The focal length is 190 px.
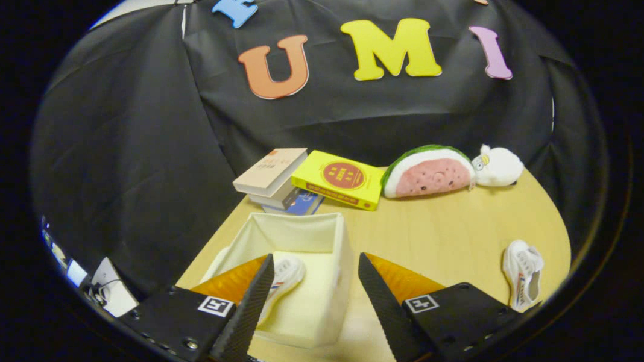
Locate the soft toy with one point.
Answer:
(498, 166)

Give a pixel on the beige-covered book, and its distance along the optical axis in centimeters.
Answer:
(271, 169), 64.6 centimeters

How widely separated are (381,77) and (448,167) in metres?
0.450

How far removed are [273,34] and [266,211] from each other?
0.824 meters

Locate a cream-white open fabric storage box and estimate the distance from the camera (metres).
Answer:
[314,234], 0.370 metres

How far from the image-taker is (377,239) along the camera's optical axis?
44.0 cm

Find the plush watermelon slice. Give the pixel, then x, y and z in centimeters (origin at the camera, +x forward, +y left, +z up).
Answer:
[428, 171], at (48.1, -29.5, 2.5)

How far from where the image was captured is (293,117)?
779 millimetres

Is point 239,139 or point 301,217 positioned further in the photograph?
point 239,139

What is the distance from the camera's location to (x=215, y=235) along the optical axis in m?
0.581

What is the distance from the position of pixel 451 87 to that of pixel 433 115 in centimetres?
16.8

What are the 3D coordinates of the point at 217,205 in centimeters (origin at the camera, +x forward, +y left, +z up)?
(93.9, 56.6, -15.7)

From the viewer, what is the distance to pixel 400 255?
379 millimetres

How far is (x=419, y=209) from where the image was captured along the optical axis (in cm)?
49.2

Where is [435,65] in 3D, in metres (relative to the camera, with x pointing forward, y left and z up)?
(0.512, -0.441, 0.501)

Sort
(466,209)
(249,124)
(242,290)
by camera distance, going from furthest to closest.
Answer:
(249,124), (466,209), (242,290)

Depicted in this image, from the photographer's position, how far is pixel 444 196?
0.509 metres

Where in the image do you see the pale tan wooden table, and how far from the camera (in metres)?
[447, 234], 0.383 metres

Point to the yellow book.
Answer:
(340, 179)

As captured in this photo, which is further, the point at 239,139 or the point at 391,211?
the point at 239,139

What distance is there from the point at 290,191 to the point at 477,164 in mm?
623

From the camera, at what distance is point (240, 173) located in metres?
1.015

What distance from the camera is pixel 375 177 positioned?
0.582 m
